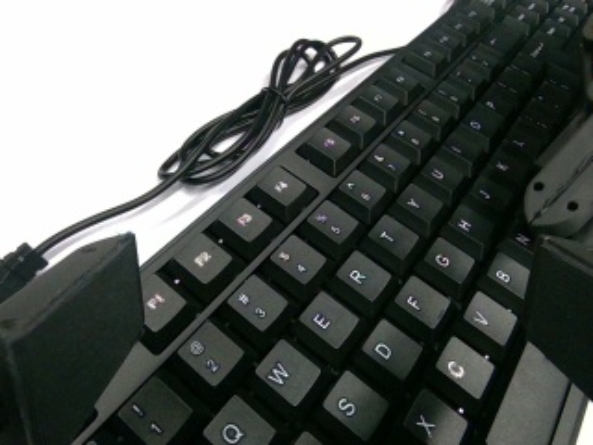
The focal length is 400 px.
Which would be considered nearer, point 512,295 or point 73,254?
point 73,254

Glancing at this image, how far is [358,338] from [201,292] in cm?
4.9

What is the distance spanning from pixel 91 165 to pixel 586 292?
172 millimetres

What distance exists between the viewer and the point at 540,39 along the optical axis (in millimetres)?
223

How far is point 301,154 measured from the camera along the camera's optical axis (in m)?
0.159

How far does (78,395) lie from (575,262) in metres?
0.091

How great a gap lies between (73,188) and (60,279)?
0.106 metres

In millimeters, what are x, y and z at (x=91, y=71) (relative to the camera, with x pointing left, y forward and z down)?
(104, 203, -77)

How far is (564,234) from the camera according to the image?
12.8 centimetres

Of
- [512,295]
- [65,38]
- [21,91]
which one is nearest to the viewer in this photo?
[512,295]

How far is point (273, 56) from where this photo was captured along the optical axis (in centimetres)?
22.4

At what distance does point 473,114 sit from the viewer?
0.586 ft

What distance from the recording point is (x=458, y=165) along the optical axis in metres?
0.160

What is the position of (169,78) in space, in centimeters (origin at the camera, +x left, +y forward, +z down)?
(6.5, 20.6, -7.4)

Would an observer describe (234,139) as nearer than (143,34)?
Yes

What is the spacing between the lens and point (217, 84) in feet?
0.679

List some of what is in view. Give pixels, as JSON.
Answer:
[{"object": "cable", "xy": [265, 102]}]

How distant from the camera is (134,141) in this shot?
179 millimetres
